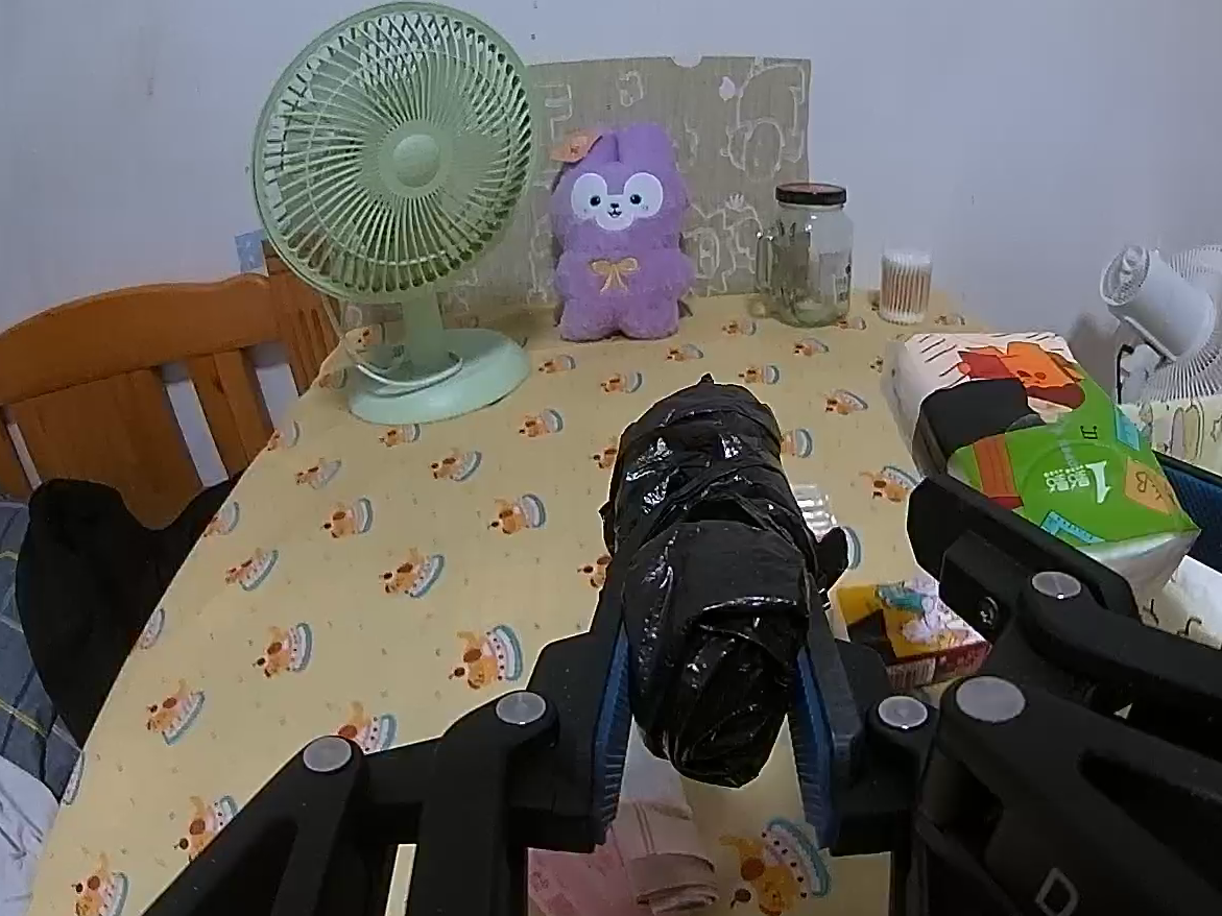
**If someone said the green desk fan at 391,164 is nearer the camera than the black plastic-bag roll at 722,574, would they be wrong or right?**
wrong

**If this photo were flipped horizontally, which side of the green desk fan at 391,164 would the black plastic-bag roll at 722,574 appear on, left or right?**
left

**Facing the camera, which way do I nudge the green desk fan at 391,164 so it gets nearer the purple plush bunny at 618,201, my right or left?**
left

